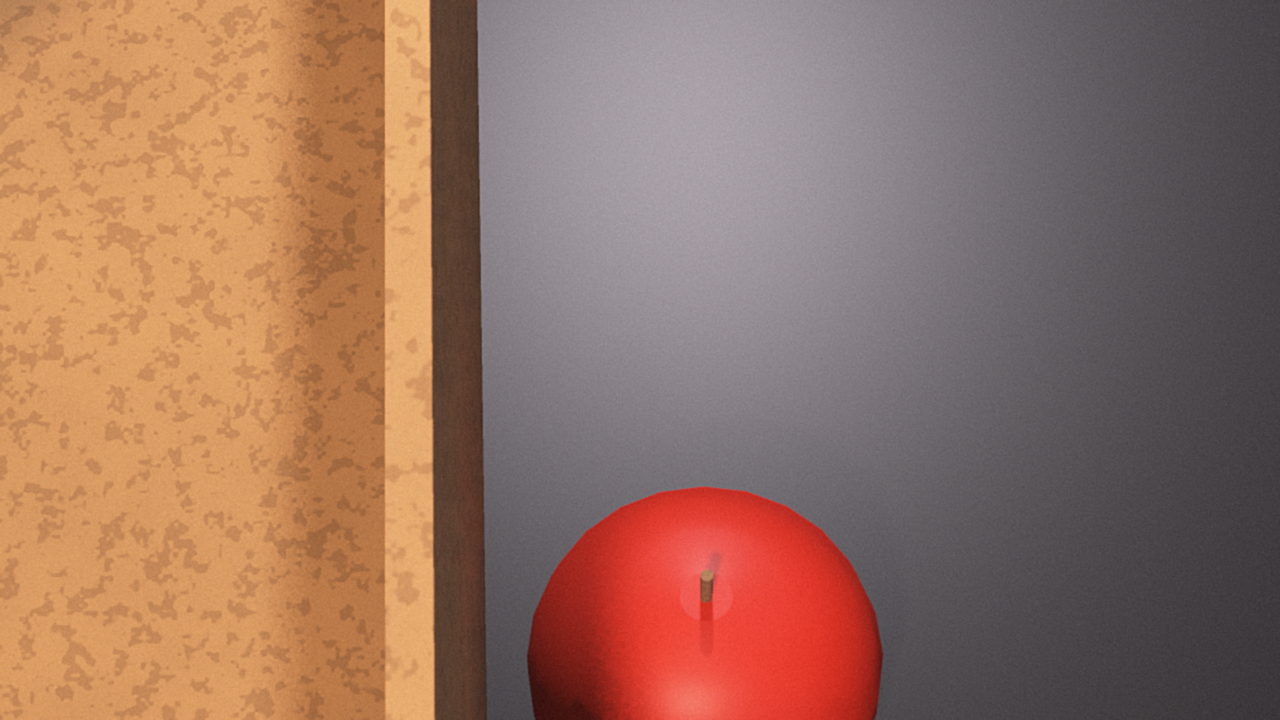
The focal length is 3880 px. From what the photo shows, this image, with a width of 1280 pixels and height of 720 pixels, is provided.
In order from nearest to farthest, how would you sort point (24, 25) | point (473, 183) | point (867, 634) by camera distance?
point (867, 634) < point (473, 183) < point (24, 25)

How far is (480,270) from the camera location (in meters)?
0.865

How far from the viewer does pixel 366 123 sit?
883 millimetres

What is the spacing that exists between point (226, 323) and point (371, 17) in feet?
0.280

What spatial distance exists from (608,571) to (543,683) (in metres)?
0.027

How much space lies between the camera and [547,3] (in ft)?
2.958

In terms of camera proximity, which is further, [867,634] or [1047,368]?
[1047,368]

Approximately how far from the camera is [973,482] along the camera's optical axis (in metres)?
0.843

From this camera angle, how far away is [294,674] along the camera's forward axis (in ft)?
2.690

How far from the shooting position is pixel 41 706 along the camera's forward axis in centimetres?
81.7

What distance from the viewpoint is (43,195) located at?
0.875 meters

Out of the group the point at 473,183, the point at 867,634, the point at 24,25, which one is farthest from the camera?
the point at 24,25

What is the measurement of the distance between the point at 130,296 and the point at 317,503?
0.067 meters

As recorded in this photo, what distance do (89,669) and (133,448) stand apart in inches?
2.07

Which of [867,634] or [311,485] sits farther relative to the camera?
[311,485]

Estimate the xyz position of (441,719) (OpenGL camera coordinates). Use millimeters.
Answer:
(-31, -56, -605)

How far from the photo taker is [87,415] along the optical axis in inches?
33.42

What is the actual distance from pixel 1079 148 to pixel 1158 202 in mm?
22

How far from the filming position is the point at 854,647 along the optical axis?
0.768 metres

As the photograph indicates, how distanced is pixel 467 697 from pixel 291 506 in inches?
5.32

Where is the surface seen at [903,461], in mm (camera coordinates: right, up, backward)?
(57, -22, -846)

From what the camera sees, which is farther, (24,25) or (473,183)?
(24,25)

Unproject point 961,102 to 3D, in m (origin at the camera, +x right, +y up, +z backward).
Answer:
(0.074, 0.059, -0.888)
